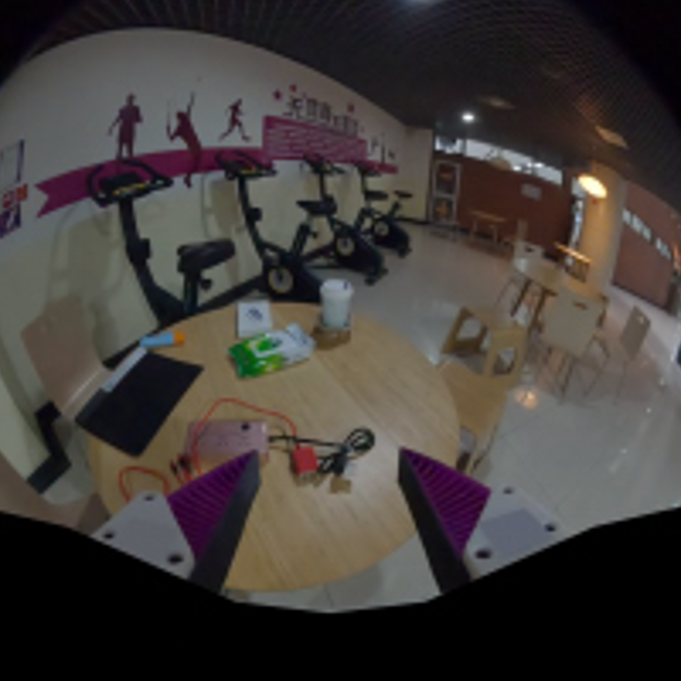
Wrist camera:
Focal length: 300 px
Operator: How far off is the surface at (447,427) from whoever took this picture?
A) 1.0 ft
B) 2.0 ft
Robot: B)
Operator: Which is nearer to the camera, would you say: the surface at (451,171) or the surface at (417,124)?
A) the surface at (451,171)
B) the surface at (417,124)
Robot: B)
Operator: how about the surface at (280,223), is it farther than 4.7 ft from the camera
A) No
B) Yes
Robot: B)
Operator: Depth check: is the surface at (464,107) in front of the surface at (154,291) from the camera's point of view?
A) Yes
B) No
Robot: B)
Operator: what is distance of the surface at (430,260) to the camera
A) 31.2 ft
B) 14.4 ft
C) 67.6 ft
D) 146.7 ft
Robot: B)
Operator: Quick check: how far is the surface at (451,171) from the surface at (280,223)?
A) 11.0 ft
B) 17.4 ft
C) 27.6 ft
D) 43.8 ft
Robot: B)
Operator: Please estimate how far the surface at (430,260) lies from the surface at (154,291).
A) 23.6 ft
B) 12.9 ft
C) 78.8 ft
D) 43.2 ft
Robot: B)
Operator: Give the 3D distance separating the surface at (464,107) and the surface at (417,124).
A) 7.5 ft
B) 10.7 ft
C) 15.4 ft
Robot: A)
